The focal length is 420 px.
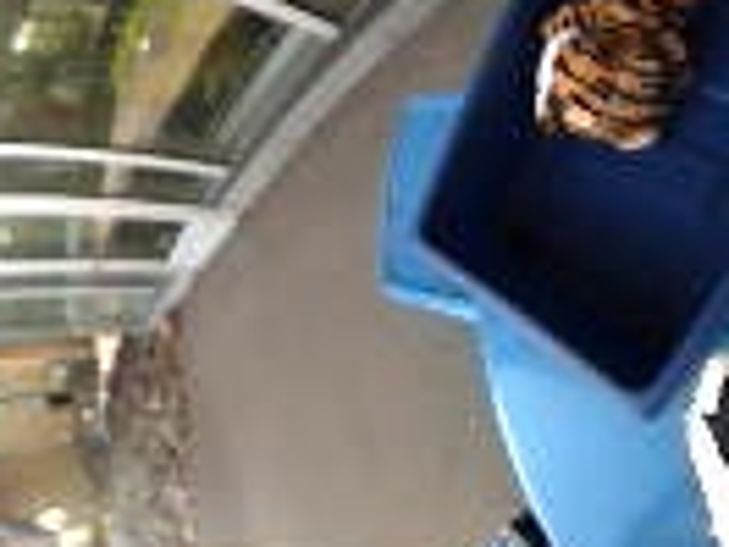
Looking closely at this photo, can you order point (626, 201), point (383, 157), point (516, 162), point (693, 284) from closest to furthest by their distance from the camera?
point (693, 284)
point (626, 201)
point (516, 162)
point (383, 157)

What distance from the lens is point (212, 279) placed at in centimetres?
329.8

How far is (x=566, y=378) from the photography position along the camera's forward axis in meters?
0.33

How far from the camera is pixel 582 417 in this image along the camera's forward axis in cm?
31.5

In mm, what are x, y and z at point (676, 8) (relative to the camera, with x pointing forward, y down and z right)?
(217, -198, 200)

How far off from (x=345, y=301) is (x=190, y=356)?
2457 millimetres

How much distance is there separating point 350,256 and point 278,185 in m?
0.87

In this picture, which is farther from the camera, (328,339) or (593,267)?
(328,339)

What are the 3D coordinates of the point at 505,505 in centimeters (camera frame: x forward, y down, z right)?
(118.5, 75.9, 44.1)

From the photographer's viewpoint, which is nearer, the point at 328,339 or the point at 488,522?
the point at 488,522

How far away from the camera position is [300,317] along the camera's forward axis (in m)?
2.20

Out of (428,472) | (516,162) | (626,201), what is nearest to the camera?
(626,201)

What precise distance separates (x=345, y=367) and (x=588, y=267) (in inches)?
65.19

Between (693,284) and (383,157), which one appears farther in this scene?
(383,157)

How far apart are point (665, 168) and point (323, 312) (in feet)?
6.07

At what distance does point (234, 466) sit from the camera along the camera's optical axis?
9.630 feet

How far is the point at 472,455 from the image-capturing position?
1.31 meters

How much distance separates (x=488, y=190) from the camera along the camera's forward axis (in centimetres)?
36.4

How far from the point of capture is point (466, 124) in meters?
0.32

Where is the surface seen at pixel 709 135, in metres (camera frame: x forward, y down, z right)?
(0.243, -0.116, 0.247)

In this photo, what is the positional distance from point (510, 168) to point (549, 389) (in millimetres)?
206

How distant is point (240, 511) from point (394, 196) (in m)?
2.92

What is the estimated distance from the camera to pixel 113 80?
183.4 centimetres
